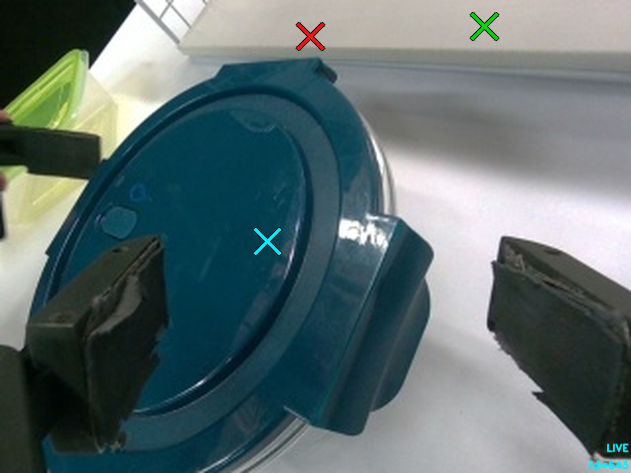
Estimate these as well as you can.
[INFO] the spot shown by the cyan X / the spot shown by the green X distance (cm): 14.1
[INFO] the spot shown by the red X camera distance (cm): 24.3
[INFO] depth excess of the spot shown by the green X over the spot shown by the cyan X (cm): 6.9
